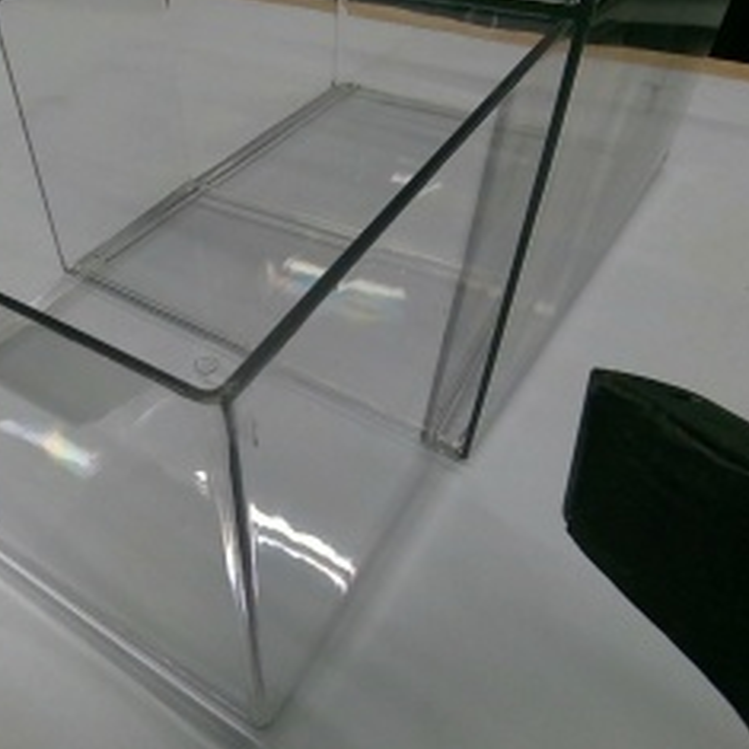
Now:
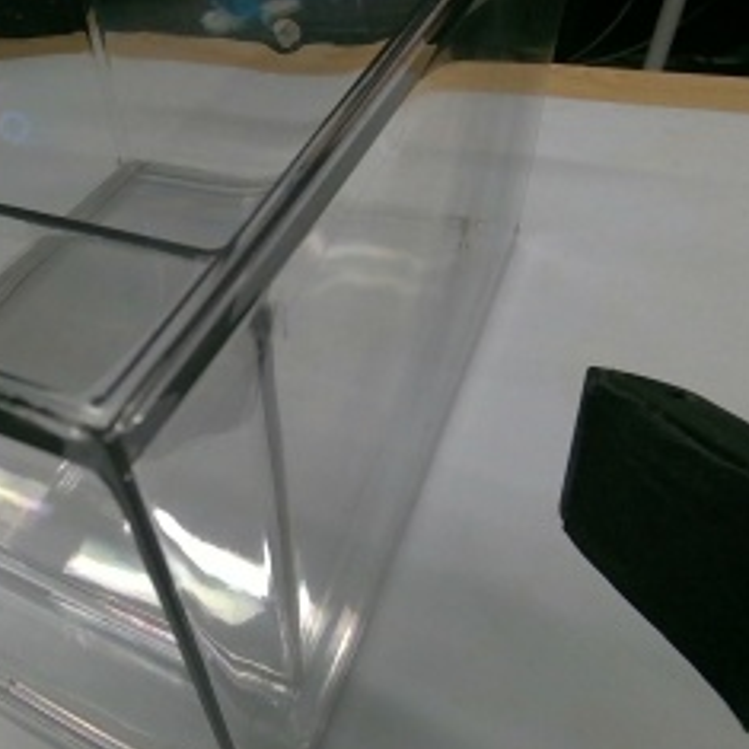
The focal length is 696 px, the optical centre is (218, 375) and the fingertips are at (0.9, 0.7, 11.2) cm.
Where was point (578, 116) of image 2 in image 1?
[729, 90]
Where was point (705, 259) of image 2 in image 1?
out of view
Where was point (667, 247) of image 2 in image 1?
out of view
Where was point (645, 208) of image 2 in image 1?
out of view
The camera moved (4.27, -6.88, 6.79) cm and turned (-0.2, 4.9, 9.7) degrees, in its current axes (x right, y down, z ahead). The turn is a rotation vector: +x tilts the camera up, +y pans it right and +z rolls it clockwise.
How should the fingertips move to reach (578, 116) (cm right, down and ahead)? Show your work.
Same point in image 1: (729, 90)
Lens distortion: small
With the camera's turn undone = (729, 90) rotated by (0.2, -4.9, -9.7) degrees = (592, 29)
Shift in y = 29 − 116 = -87 px
Pixels from centre = 29 − 375 = -346 px
Depth = (focal length × move down − pixels from centre × move ahead) / shift = (696 × (-6.88) − (-346) × 6.79) / (-87) = (-4788.48 − (-2349.34)) / (-87) = -2439.14 / (-87) = 28.0 cm
Right of the camera = (x − centre x) × depth / focal length = (578 − 218) × 28.0 / 696 = 14.5 cm
Down from the camera = (y − centre y) × depth / focal length = (116 − 375) × 28.0 / 696 = -10.4 cm
From the fingertips = (right, down, depth) − fingertips = (14.5, -10.4, 28.0) − (0.9, 0.7, 11.2) = (13.6, -11.1, 16.8) cm
Between the fingers? no
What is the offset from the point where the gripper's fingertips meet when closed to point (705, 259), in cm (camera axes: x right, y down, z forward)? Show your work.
Same point in image 1: out of view, so can't triangulate
Estimated depth ≈ 20.7 cm
Right of the camera ≈ 14.7 cm
Down from the camera ≈ -3.5 cm
From the fingertips = (right, down, depth) − fingertips = (14.7, -3.5, 20.7) − (0.9, 0.7, 11.2) = (13.8, -4.2, 9.5) cm
Between the fingers? no
